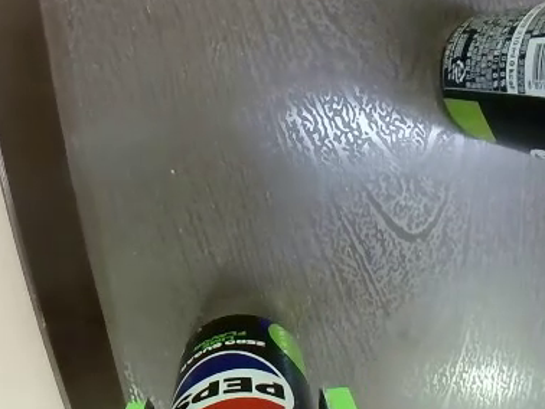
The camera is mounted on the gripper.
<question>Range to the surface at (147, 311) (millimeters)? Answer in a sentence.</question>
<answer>From the viewpoint of this photo, the surface at (147, 311) is 210 mm away.</answer>
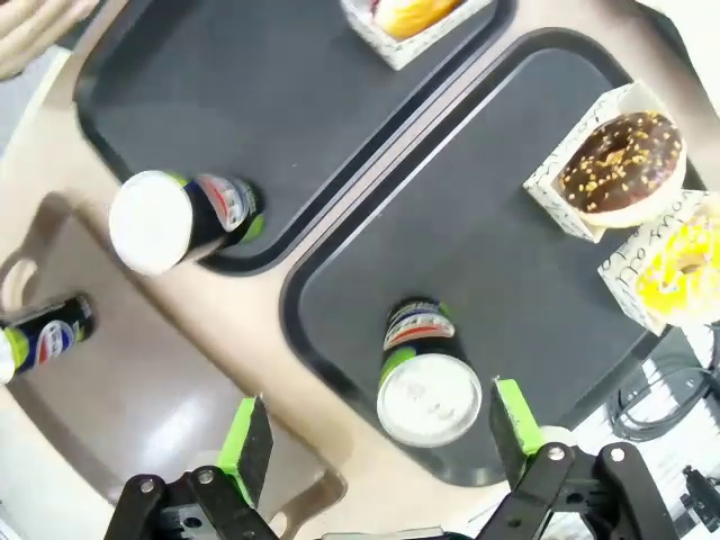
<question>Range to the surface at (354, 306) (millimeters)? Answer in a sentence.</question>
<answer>From the viewpoint of this photo, the surface at (354, 306) is 309 mm away.</answer>
